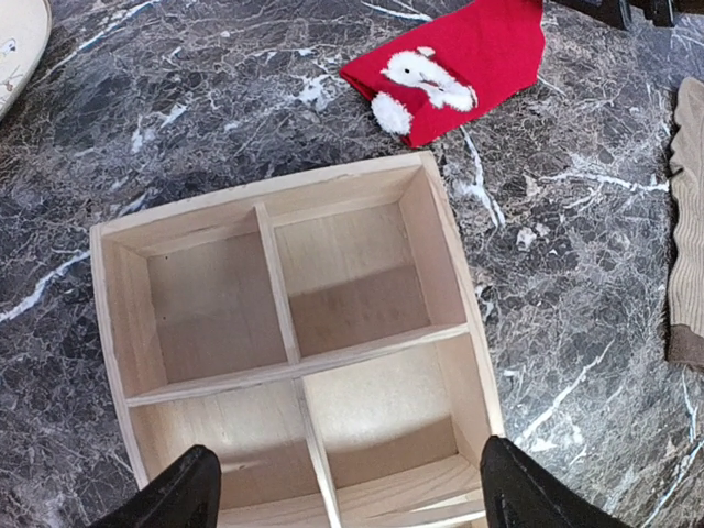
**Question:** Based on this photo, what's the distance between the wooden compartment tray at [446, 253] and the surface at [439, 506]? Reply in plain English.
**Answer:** ~11.5 cm

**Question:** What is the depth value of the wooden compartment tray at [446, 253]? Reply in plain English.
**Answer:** I'd estimate 15.8 cm.

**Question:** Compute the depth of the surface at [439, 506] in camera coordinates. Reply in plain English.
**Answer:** It's about 14.3 cm away.

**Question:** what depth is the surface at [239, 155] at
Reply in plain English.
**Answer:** Looks like 20.9 cm.

